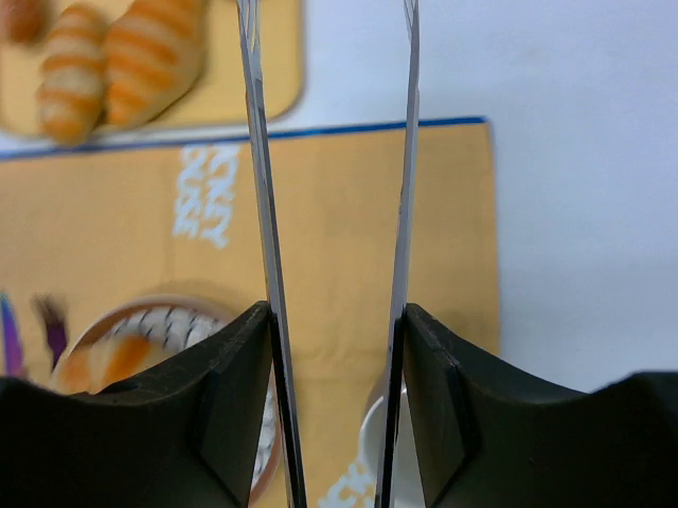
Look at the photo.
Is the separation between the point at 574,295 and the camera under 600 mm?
yes

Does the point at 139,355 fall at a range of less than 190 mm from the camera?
no

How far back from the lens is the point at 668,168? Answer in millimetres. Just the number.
335

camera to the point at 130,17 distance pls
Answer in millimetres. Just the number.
340

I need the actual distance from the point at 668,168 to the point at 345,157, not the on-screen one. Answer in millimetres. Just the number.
264

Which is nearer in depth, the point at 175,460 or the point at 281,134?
point at 175,460

